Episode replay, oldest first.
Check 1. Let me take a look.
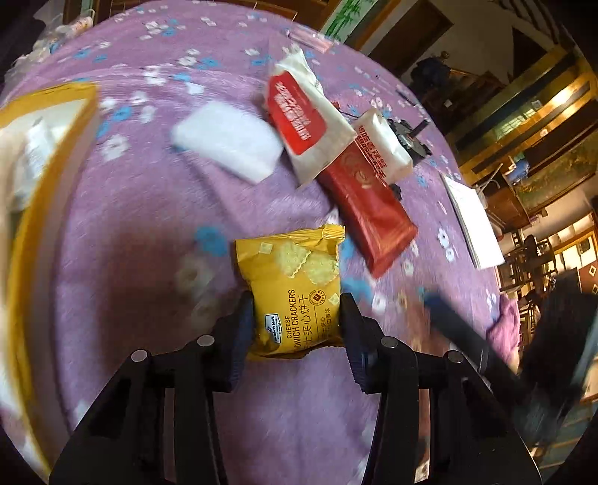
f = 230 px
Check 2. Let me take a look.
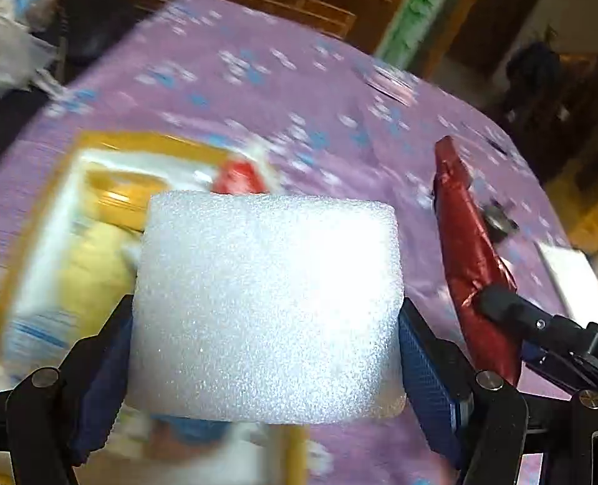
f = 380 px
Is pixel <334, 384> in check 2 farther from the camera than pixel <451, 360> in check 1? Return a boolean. true
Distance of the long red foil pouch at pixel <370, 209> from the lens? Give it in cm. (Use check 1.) 18
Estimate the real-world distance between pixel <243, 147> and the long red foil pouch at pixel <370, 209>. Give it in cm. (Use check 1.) 11
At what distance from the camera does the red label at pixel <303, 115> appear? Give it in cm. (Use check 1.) 15
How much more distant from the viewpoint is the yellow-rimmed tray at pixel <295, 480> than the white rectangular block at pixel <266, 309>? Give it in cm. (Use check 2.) 8
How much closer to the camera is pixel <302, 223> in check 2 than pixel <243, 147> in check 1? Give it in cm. 4
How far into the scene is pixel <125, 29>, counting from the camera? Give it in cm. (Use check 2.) 102
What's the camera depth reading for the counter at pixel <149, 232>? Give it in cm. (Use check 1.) 12
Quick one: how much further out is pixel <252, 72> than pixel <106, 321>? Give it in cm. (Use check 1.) 13
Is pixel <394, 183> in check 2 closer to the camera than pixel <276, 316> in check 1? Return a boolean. false
